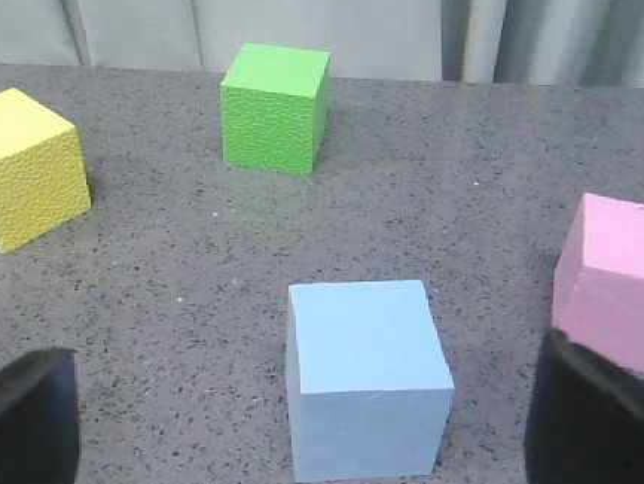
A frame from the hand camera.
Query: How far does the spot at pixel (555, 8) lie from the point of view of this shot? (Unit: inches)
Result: 22.8 in
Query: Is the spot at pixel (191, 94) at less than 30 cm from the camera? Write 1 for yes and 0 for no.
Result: 0
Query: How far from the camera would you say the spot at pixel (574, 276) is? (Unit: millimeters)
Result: 356 mm
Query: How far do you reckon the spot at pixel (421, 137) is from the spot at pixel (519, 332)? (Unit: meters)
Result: 0.189 m
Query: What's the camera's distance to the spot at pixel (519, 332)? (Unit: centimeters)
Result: 39.0 cm
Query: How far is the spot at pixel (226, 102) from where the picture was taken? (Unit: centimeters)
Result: 45.9 cm
